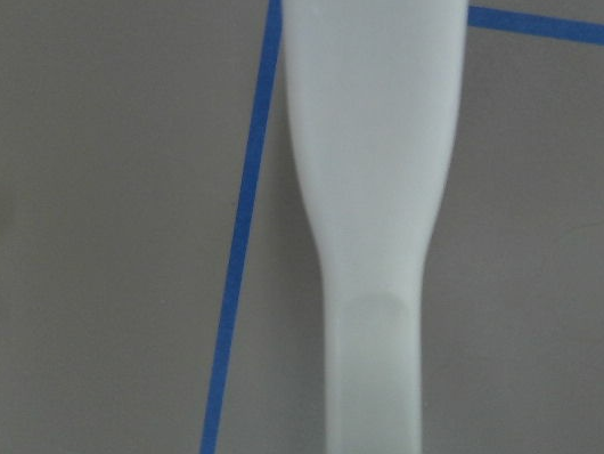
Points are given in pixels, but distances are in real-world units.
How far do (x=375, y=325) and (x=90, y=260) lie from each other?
27.5 centimetres

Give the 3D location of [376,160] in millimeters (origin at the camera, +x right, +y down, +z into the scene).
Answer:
(20, -18, 141)

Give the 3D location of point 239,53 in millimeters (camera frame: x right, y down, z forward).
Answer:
(-37, -103, 313)

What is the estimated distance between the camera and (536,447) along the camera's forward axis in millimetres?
312

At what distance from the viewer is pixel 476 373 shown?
313 mm

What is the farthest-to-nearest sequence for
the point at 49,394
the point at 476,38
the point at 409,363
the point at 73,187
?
the point at 49,394
the point at 73,187
the point at 476,38
the point at 409,363

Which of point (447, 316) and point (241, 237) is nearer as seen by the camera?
point (447, 316)

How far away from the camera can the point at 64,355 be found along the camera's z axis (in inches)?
15.04

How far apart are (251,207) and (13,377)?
0.742ft

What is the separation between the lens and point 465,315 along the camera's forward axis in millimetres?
309

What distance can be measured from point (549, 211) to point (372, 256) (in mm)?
187

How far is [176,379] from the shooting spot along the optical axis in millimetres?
364

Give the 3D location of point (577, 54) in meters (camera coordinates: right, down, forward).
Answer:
(0.145, -0.091, 0.269)

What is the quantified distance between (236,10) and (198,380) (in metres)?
0.238

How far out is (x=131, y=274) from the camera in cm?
35.8

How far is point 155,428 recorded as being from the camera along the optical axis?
375 millimetres

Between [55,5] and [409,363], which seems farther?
[55,5]

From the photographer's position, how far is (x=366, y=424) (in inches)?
5.36

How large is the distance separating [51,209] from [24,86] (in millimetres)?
82

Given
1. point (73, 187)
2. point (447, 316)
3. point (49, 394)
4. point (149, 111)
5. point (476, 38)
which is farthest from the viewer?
point (49, 394)

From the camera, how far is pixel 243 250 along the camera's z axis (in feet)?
1.099

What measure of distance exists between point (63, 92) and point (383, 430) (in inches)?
12.01
